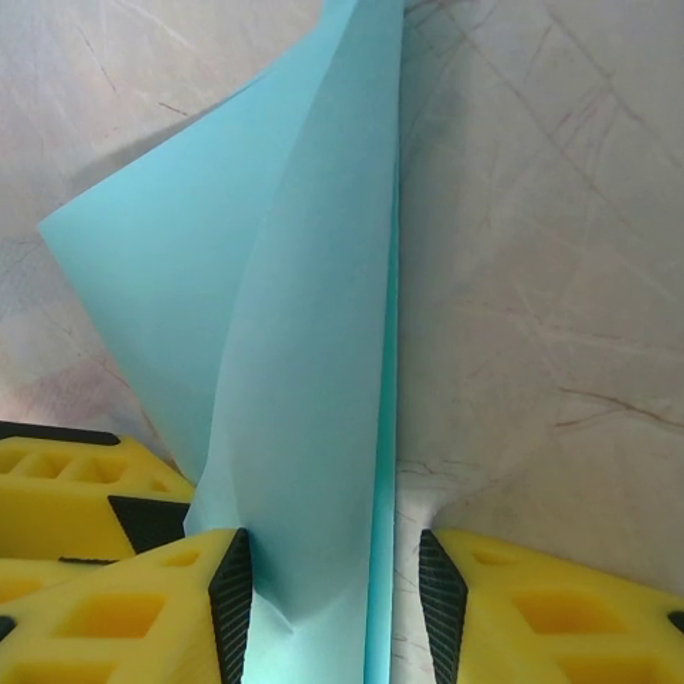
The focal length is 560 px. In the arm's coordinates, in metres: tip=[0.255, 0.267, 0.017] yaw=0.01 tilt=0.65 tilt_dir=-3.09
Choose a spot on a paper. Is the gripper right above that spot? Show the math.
Paper: pixel (292, 328)
Spot straight below the gripper: (338, 553)
Offset right in the image ≈ -0.011 m
Offset up in the image ≈ 0.037 m
Image right, in the arm's axes = (cos(yaw), sin(yaw)) = (cos(0.01), sin(0.01)) = (1.000, 0.010)
Image up, in the arm's axes = (-sin(yaw), cos(yaw)) = (-0.010, 1.000)
Move = offset right × image right + offset up × image up = -0.011 × (1.000, 0.010) + 0.037 × (-0.010, 1.000) = (-0.011, 0.037) m
Goal = tip + move = (0.255, 0.267) + (-0.011, 0.037) = (0.244, 0.304) m
Distance to move = √((-0.011)² + 0.037²) = 0.039 m
Lined up (within 0.02 m)? 0.039 ≥ 0.02, so no
